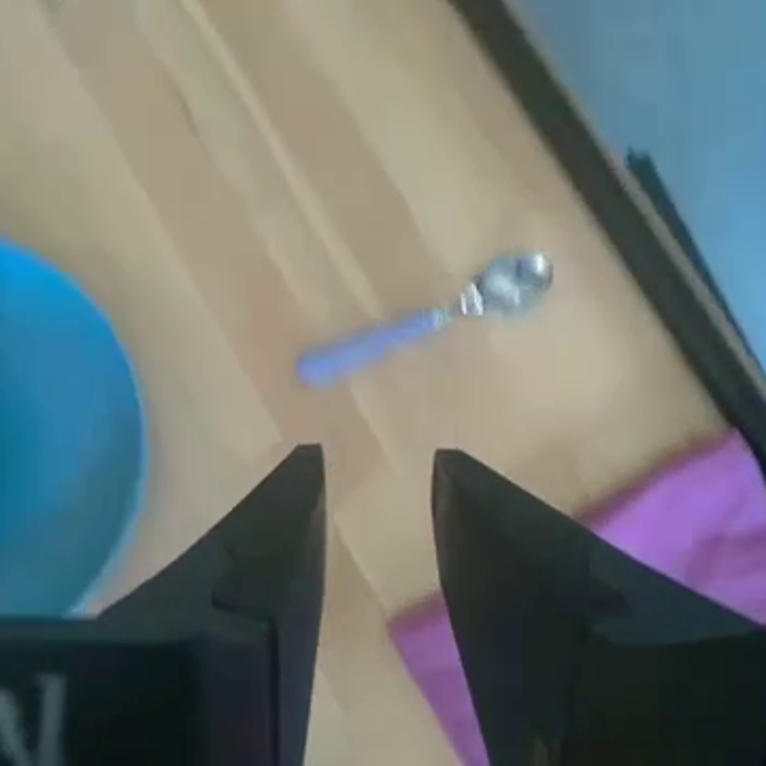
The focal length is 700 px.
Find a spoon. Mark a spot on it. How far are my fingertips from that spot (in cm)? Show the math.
Where the fingertips would meet: at (381, 500), depth ≈ 10.9 cm
Spoon: at (509, 288), depth ≈ 43.0 cm
Ahead = object depth - fingertip depth = 43.0 - 10.9 = 32.1 cm
Right of the fingertips ≈ 11.1 cm
Down from the fingertips ≈ -7.7 cm
Distance = sqrt(ahead^2 + right^2 + down^2) = sqrt(32.1^2 + 11.1^2 + (-7.7)^2) = 34.8 cm
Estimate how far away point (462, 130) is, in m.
0.45
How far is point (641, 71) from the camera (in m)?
1.31
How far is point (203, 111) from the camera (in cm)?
44.9
